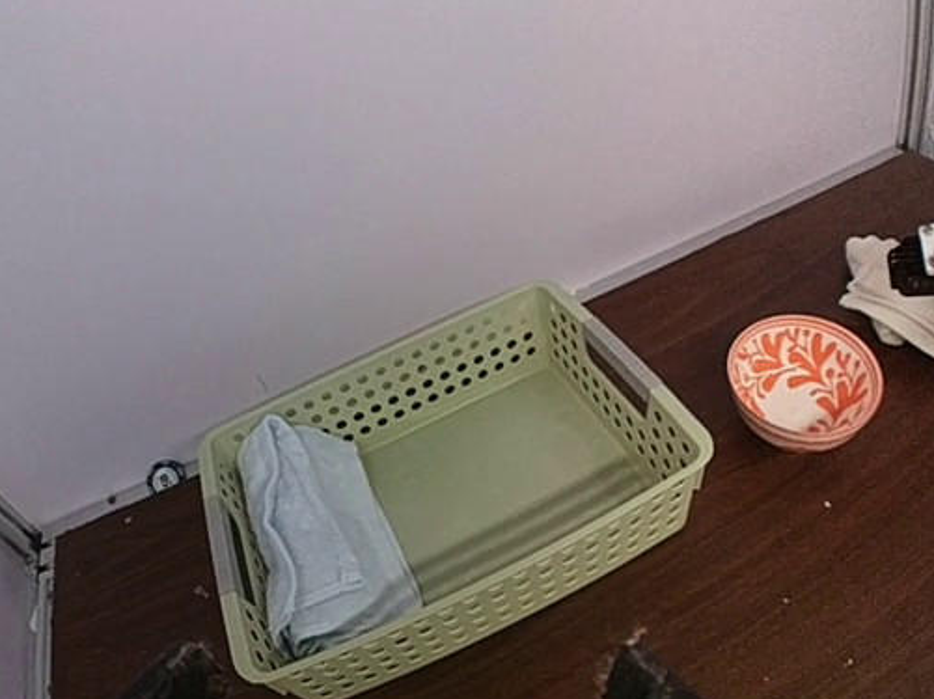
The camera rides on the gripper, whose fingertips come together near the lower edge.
By how much, and which way, is the light blue towel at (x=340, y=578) off to the side of the gripper?
A: 3.9 centimeters right
B: 3.9 centimeters left
-> B
What forward distance along the gripper's axis separates the fingertips from the light blue towel?
A: 20.9 centimeters
B: 11.0 centimeters
-> A
Please say distance from gripper finger tip until the basket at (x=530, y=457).
A: 77.6 centimeters
B: 335.6 centimeters
C: 37.3 centimeters
D: 161.4 centimeters
-> C
